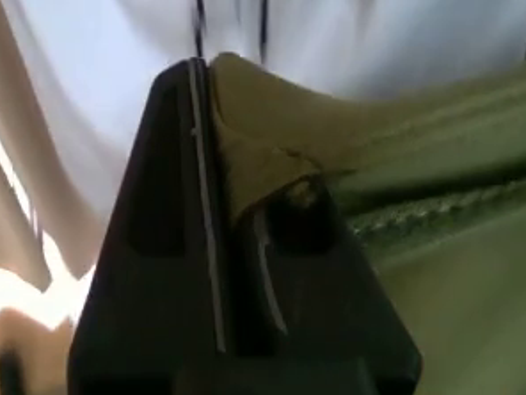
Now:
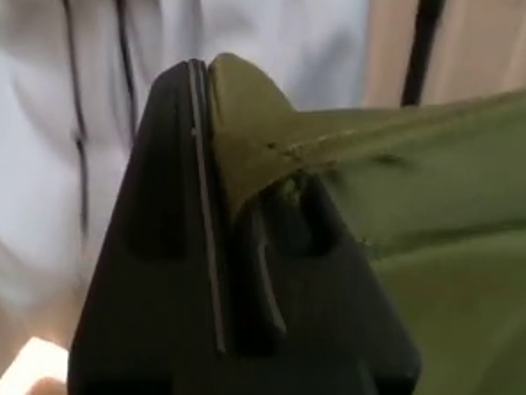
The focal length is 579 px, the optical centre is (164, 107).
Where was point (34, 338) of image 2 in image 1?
hidden
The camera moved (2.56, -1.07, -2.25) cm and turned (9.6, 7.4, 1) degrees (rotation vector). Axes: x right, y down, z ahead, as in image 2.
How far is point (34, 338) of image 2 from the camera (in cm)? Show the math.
In image 1: hidden, so can't triangulate
Estimated depth ≈ 93.0 cm
